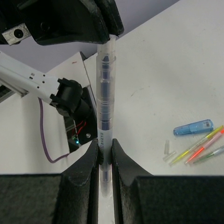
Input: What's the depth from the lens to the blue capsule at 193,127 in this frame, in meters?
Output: The blue capsule at 193,127 is at a depth of 0.415 meters.
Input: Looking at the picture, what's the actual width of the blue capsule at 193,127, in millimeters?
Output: A gripper closing on the blue capsule at 193,127 needs an opening of about 25 millimeters.
